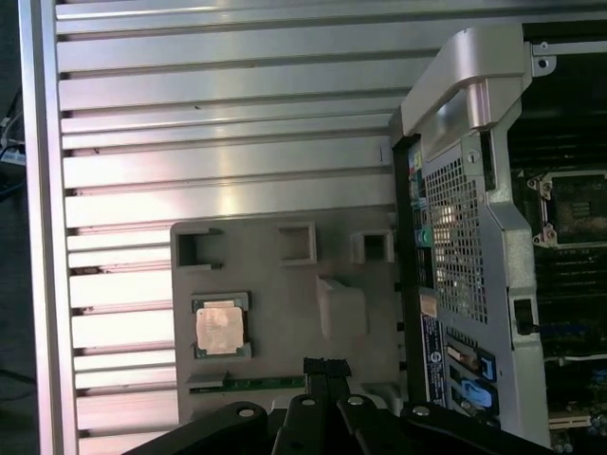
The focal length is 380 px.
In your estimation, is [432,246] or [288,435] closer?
[288,435]

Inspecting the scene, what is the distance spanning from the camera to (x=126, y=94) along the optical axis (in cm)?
37.7

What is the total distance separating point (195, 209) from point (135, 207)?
0.199 ft

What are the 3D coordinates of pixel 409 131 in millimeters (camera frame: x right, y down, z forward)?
(89, -85, 314)

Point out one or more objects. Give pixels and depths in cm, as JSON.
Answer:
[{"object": "thin green strip", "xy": [257, 383], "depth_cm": 35.5}, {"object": "cpu", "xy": [219, 328], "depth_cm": 34.9}]

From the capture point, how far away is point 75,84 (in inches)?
14.80

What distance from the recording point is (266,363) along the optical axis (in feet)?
1.19

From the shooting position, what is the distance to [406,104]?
0.31m

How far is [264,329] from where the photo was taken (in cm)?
36.5

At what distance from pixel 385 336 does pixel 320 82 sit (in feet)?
0.86

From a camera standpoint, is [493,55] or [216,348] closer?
[493,55]

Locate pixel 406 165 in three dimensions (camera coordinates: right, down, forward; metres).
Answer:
(0.099, -0.064, 0.361)

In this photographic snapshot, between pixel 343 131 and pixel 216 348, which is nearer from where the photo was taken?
pixel 216 348

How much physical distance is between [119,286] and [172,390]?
4.51 inches

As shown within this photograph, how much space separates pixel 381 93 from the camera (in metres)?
0.38

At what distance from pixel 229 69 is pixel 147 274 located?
22.3 centimetres

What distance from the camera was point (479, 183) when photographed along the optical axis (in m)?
0.23

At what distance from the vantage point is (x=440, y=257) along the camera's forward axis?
0.30 metres
